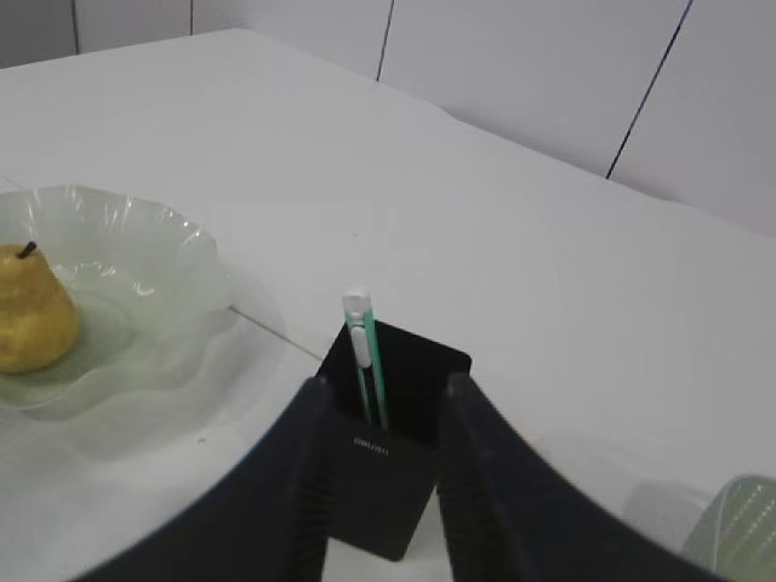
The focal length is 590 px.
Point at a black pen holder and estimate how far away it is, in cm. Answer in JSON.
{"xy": [376, 484], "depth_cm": 30.2}
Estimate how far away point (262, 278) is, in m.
0.519
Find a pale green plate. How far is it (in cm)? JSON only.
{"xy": [159, 262], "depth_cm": 46.4}
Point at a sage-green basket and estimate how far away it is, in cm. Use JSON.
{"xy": [741, 520], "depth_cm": 33.2}
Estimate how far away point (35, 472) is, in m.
0.333
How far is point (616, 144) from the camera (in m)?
0.844
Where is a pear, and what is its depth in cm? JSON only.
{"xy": [29, 308], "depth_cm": 35.6}
